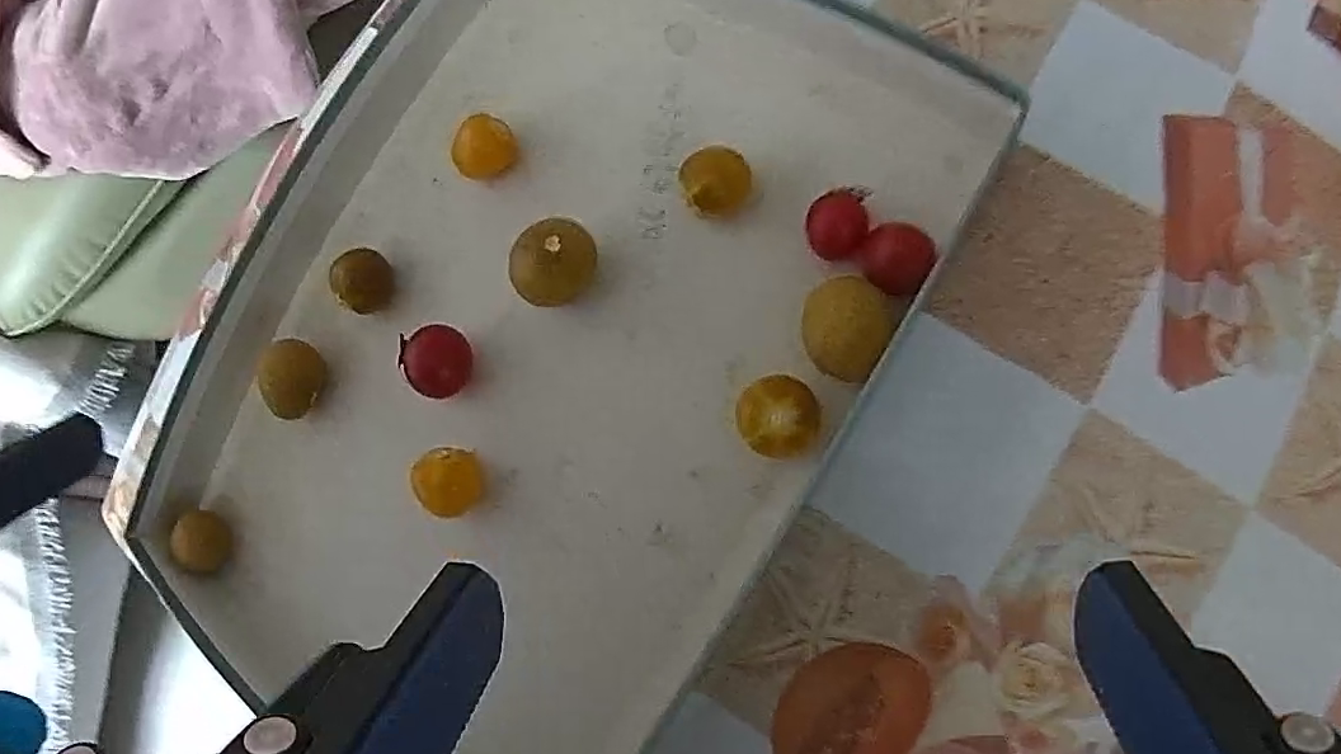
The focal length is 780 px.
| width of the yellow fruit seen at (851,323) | 1.0 inches |
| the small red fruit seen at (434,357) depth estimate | 8.8 inches |
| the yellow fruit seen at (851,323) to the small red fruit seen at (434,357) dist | 5.0 inches |
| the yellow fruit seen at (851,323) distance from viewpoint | 8.2 inches |
